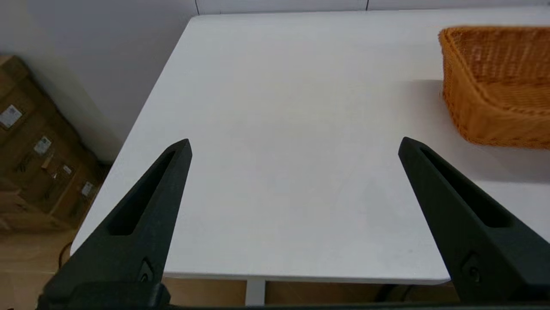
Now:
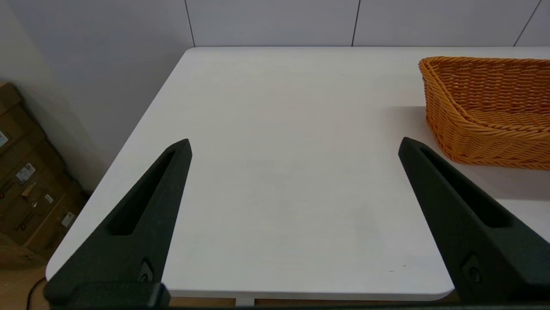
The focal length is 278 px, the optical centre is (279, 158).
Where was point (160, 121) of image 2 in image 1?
[167, 100]
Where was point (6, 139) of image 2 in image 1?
[19, 114]
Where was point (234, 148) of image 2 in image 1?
[242, 128]
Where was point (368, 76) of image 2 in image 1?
[383, 46]
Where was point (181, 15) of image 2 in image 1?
out of view
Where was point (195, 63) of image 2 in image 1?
[200, 33]
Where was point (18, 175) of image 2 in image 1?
[35, 148]
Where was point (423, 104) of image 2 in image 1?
[440, 78]
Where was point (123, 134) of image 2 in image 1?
[132, 106]
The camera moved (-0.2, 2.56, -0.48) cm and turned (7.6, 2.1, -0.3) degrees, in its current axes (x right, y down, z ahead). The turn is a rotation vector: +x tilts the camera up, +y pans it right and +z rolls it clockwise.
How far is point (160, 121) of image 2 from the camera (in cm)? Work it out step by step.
Match in image 1: (167, 100)
Lens distortion: small
With the camera's turn undone = (167, 100) rotated by (-7.6, -2.1, 0.3) degrees = (157, 136)
Shift in y = 136 - 121 = 15 px
Pixels from centre = 136 - 158 = -22 px
Depth = (focal length * move down - pixels from centre * move ahead) / shift = (278 * 2.56 - (-22) * (-0.48)) / 15 = (711.68 - 10.56) / 15 = 701.12 / 15 = 46.7 cm
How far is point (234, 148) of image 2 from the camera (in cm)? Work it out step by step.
Match in image 1: (242, 128)
Lens distortion: small
With the camera's turn undone = (242, 128) rotated by (-7.6, -2.1, 0.3) degrees = (232, 165)
Shift in y = 165 - 148 = 17 px
Pixels from centre = 165 - 158 = 7 px
Depth = (focal length * move down - pixels from centre * move ahead) / shift = (278 * 2.56 - 7 * (-0.48)) / 17 = (711.68 - (-3.36)) / 17 = 715.04 / 17 = 42.1 cm
